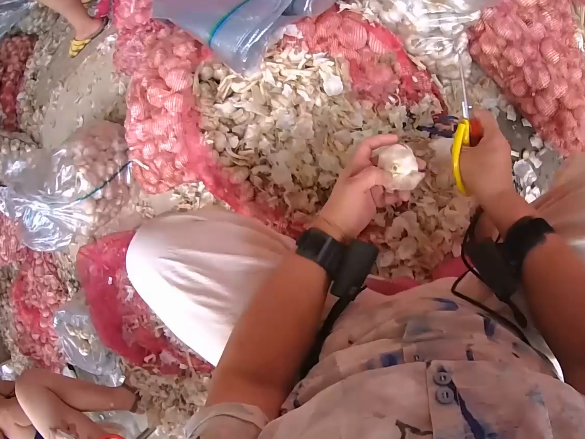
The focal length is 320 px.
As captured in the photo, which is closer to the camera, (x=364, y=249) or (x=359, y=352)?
(x=359, y=352)

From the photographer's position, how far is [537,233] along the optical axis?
261mm

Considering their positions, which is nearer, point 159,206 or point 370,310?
point 370,310

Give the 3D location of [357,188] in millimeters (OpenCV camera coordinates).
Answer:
(74, -36, 356)

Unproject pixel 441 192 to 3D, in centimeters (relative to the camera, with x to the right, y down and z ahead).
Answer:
(29.8, -6.2, 59.2)

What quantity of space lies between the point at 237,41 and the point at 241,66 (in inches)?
2.00

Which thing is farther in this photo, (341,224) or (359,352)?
(341,224)

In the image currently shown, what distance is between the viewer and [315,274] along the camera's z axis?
357 mm

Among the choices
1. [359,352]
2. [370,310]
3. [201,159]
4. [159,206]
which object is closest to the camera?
[359,352]

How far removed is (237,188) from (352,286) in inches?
17.12

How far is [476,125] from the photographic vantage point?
365 mm

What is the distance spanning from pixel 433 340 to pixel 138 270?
1.177ft

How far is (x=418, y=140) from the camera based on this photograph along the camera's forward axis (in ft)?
1.94

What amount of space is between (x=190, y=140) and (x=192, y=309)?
0.39 meters

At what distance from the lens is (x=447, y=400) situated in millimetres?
154

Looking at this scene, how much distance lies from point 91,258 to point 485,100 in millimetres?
1329

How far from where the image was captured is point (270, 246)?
17.76 inches

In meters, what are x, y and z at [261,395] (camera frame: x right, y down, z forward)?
(-0.037, 0.173, 0.281)

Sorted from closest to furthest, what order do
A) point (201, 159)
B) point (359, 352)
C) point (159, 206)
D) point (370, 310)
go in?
point (359, 352), point (370, 310), point (201, 159), point (159, 206)

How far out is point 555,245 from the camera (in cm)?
24.8

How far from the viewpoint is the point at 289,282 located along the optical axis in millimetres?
349

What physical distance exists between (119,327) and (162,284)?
2.405 feet

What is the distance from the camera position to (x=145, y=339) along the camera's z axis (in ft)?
2.76
